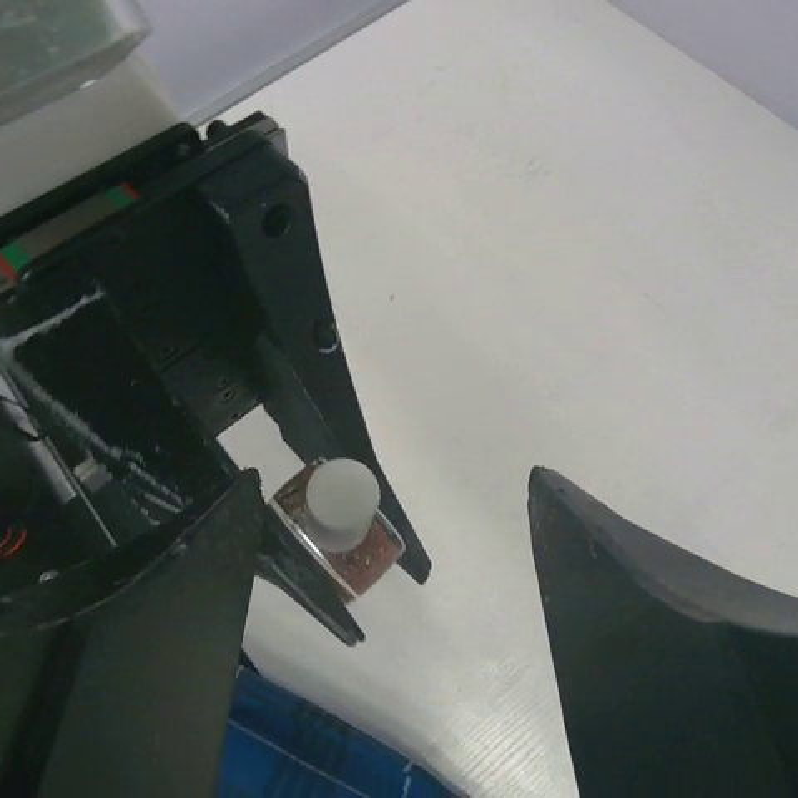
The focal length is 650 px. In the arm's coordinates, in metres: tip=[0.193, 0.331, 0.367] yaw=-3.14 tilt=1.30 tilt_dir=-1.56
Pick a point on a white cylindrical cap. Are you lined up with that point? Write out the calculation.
White cylindrical cap: at (341, 486)
Spot straight below the gripper: (399, 514)
Gap right in the image ≈ -0.011 m
Gap up in the image ≈ -0.003 m
Image right, in the arm's axes = (cos(yaw), sin(yaw)) = (cos(-3.14), sin(-3.14)) = (-1.000, -0.002)
Image up, in the arm's axes = (-sin(yaw), cos(yaw)) = (0.002, -1.000)
Move = gap right · image right + gap up · image up = -0.011 · (-1.000, -0.002) + (-0.003) · (0.002, -1.000) = (0.011, 0.003) m
New position = tip + move = (0.193, 0.331) + (0.011, 0.003) = (0.204, 0.334) m
Length of the move = √(0.011² + 0.003²) = 0.011 m
Lined up (within 0.02 m)? 0.011 < 0.02, so yes
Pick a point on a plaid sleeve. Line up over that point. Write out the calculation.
Plaid sleeve: at (286, 747)
Spot straight below the gripper: (399, 514)
Gap right in the image ≈ -0.081 m
Gap up in the image ≈ -0.076 m
Image right, in the arm's axes = (cos(yaw), sin(yaw)) = (cos(-3.14), sin(-3.14)) = (-1.000, -0.002)
Image up, in the arm's axes = (-sin(yaw), cos(yaw)) = (0.002, -1.000)
Move = gap right · image right + gap up · image up = -0.081 · (-1.000, -0.002) + (-0.076) · (0.002, -1.000) = (0.081, 0.076) m
New position = tip + move = (0.193, 0.331) + (0.081, 0.076) = (0.274, 0.407) m
Length of the move = √(0.081² + 0.076²) = 0.111 m
Lined up to begin with (within 0.02 m)? 0.111 ≥ 0.02, so no
